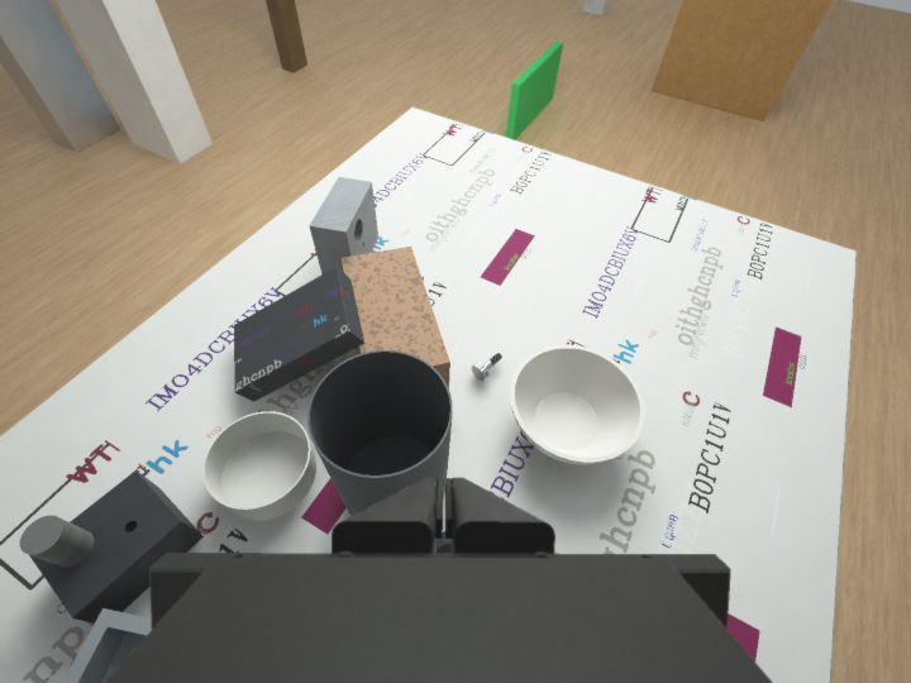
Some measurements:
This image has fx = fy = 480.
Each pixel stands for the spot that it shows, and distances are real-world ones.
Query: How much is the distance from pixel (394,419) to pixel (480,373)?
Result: 7.9 centimeters.
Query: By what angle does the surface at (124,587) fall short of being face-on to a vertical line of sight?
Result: 90°.
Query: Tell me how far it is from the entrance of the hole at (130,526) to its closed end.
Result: 0.5 centimeters.
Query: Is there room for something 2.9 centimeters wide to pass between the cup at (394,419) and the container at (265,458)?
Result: No.
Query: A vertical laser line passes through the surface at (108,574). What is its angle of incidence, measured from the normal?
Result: 1°.
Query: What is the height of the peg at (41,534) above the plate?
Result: 2.7 centimeters.
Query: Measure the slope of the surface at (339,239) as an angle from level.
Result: 90°.
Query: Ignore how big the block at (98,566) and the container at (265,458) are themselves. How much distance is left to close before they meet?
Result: 1.9 centimeters.
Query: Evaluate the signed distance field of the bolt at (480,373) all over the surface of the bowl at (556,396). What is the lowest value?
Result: 2.8 centimeters.
